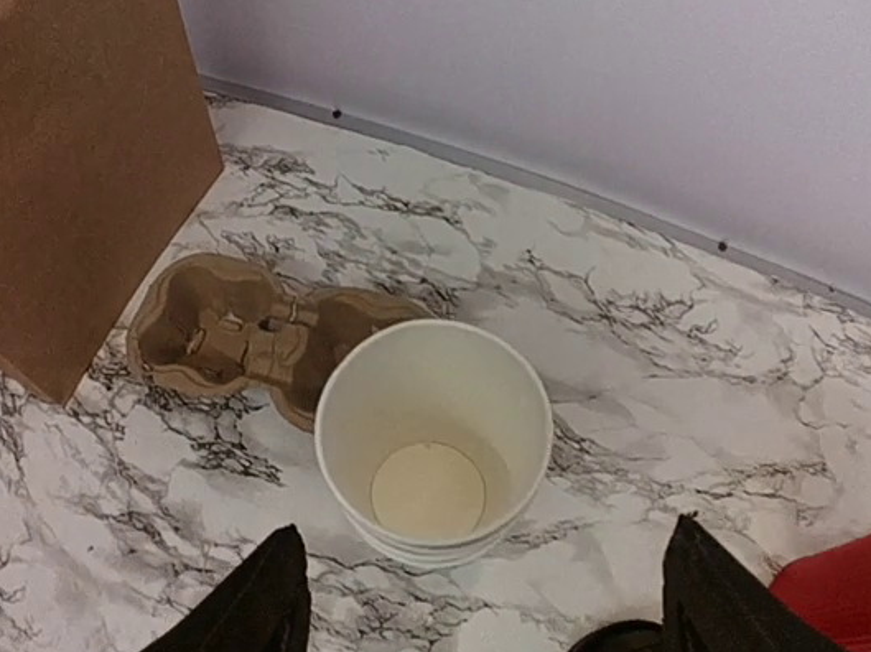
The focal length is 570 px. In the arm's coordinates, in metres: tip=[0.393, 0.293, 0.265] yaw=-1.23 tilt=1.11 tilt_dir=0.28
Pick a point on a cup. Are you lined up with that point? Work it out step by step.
Cup: at (425, 372)
Going straight down, the gripper lands at: (432, 618)
Offset right in the image: about -0.010 m
Offset up in the image: about 0.097 m
Image right, in the arm's axes = (cos(yaw), sin(yaw)) = (cos(-1.23), sin(-1.23)) = (0.334, -0.942)
Image up, in the arm's axes = (-sin(yaw), cos(yaw)) = (0.942, 0.334)
Move = offset right * image right + offset up * image up = -0.010 * (0.334, -0.942) + 0.097 * (0.942, 0.334) = (0.088, 0.042) m
Goal = tip + move = (0.393, 0.293) + (0.088, 0.042) = (0.481, 0.335) m
Length of the move = sqrt(0.088^2 + 0.042^2) = 0.098 m
Lined up (within 0.02 m)? 0.098 >= 0.02, so no
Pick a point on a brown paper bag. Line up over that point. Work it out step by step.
Brown paper bag: at (93, 155)
Going straight down, the gripper lands at: (432, 618)
Offset right in the image: about -0.247 m
Offset up in the image: about 0.243 m
Image right, in the arm's axes = (cos(yaw), sin(yaw)) = (cos(-1.23), sin(-1.23)) = (0.334, -0.942)
Image up, in the arm's axes = (-sin(yaw), cos(yaw)) = (0.942, 0.334)
Move = offset right * image right + offset up * image up = -0.247 * (0.334, -0.942) + 0.243 * (0.942, 0.334) = (0.146, 0.314) m
Goal = tip + move = (0.393, 0.293) + (0.146, 0.314) = (0.539, 0.607) m
Length of the move = sqrt(0.146^2 + 0.314^2) = 0.346 m
Lined up before the move (within 0.02 m)? 0.346 >= 0.02, so no
